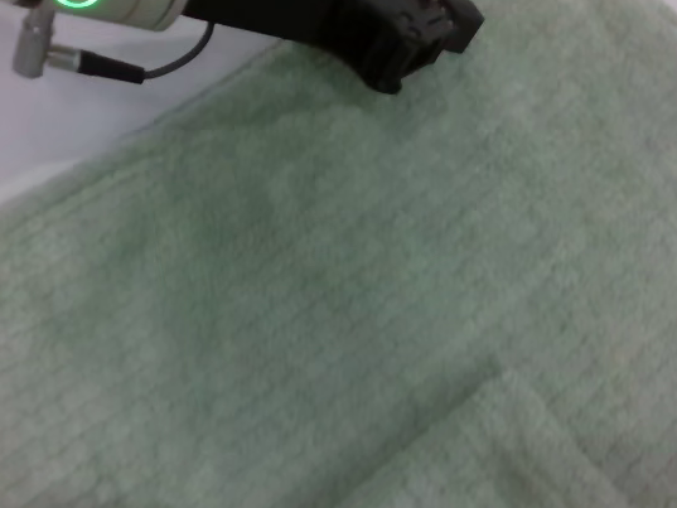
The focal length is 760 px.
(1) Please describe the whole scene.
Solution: A large, soft green cloth with a ribbed texture fills most of the view, with a folded-over part near the bottom right. At the top is part of a robot arm with a black gripper, a cable with a metal connector and a glowing green ring. A pale surface shows at the upper left.
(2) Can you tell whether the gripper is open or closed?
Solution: No, it isn't clear from this view
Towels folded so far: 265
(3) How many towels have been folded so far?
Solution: 265 towels
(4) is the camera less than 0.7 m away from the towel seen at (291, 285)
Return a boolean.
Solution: true
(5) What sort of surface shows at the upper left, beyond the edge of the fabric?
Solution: A plain, pale whitish surface
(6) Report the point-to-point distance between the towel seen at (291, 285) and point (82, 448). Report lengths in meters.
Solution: 0.099 m
